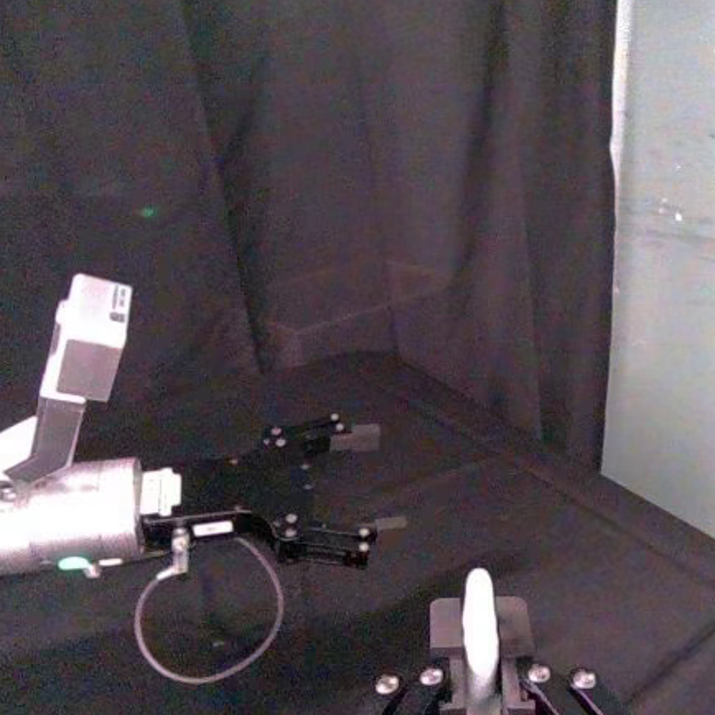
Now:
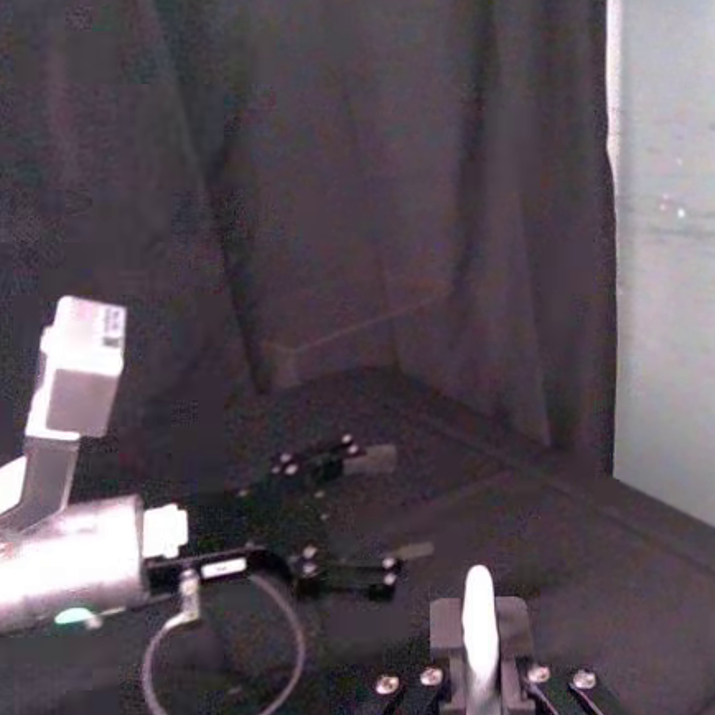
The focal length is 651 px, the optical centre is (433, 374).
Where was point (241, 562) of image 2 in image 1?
[228, 524]
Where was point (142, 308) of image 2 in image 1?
[152, 284]
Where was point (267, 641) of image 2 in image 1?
[253, 602]
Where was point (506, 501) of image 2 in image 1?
[487, 486]
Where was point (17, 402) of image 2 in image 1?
[30, 369]
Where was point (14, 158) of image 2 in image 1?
[36, 136]
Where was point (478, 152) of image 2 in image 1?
[484, 148]
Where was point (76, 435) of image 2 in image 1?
[83, 399]
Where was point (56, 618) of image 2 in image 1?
[59, 564]
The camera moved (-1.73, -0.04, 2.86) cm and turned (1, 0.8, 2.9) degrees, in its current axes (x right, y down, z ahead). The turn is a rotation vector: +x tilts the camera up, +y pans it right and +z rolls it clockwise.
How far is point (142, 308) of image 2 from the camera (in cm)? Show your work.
In image 1: (152, 284)
Lens distortion: small
Without the rotation = (152, 284) rotated by (-1, -0.8, -2.9) degrees = (138, 310)
Parallax in x = 138 - 142 = -4 px, too small to triangulate
Depth ~ 72.6 cm
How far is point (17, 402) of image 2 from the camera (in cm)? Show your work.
In image 1: (30, 369)
Lens distortion: small
Without the rotation = (30, 369) rotated by (-1, -0.8, -2.9) degrees = (18, 401)
Parallax in x = 18 - 17 = 1 px, too small to triangulate
Depth ~ 70.3 cm
